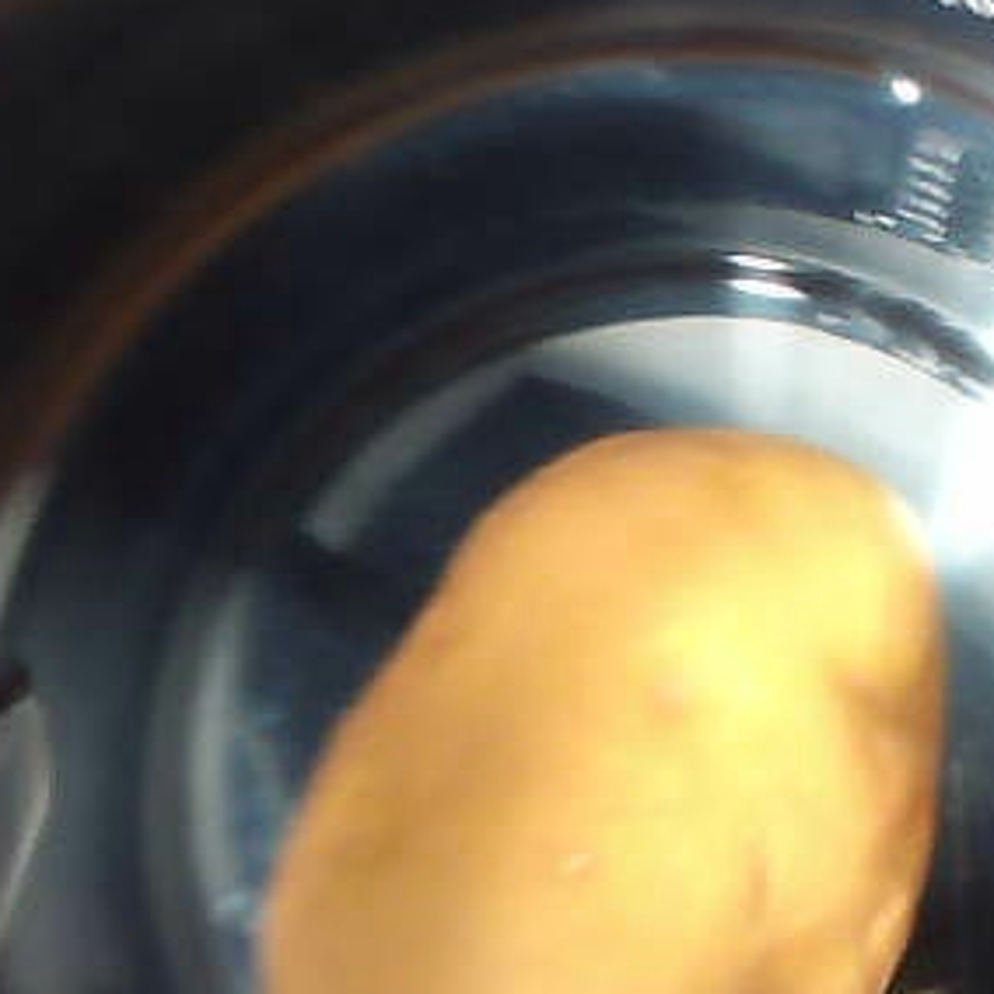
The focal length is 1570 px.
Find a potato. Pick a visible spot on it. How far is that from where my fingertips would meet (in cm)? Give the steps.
Where the fingertips would meet: at (597, 705), depth ≈ 13.4 cm
Potato: at (624, 827), depth ≈ 13.8 cm
Forward = object depth - fingertip depth = 13.8 - 13.4 = 0.4 cm
Right of the fingertips ≈ 0.2 cm
Down from the fingertips ≈ 1.1 cm
Distance = √(forward² + right² + down²) = √(0.4² + 0.2² + 1.1²) = 1.2 cm
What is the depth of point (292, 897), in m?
0.16
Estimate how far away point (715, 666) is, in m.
0.14
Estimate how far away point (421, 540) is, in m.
0.21
